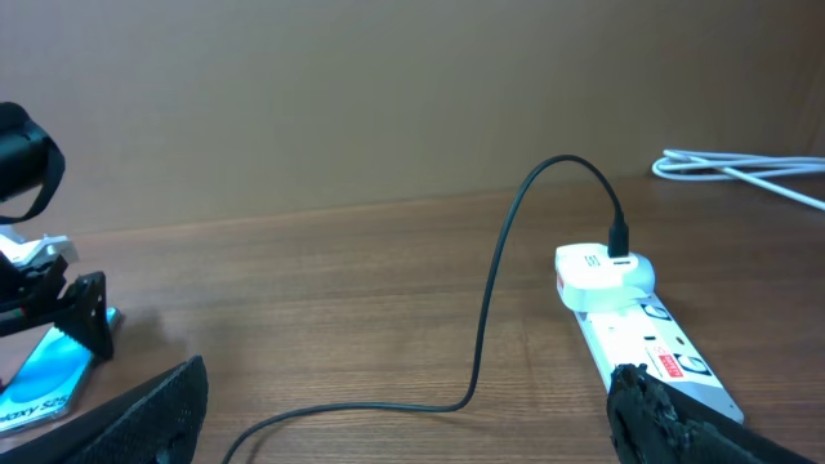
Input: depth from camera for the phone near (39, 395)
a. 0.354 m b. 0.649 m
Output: a
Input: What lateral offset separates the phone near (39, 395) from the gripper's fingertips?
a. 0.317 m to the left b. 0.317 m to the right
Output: a
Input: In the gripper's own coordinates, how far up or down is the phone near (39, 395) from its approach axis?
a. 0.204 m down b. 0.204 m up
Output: a
